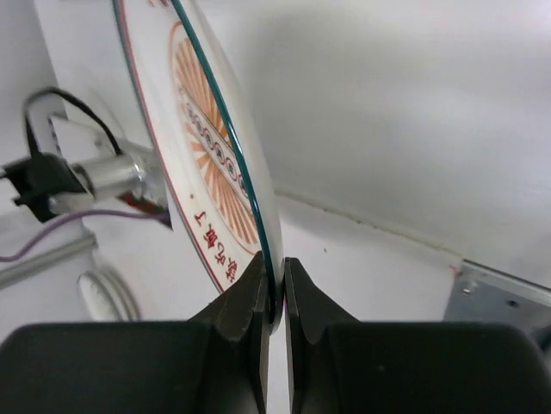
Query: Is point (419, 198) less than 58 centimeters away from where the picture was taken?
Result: Yes.
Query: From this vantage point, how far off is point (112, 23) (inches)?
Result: About 18 inches.
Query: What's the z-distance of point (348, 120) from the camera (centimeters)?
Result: About 28 centimeters.
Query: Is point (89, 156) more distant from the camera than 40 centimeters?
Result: Yes.
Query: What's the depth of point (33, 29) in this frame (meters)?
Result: About 0.69 meters.
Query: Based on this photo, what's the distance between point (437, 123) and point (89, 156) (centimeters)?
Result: About 64 centimeters.
